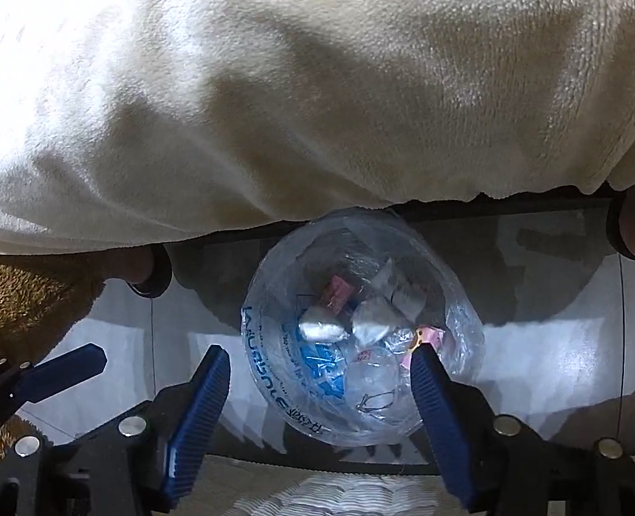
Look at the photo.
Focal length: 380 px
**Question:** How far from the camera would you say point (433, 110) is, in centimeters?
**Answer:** 10.4 centimeters

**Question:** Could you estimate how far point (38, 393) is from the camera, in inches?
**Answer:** 6.1 inches

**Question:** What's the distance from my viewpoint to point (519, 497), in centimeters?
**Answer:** 5.3 centimeters

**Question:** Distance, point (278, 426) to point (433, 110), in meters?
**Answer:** 0.559 meters

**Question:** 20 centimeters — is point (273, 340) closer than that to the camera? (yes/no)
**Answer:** no

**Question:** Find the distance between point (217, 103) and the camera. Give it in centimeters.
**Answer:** 10.2 centimeters

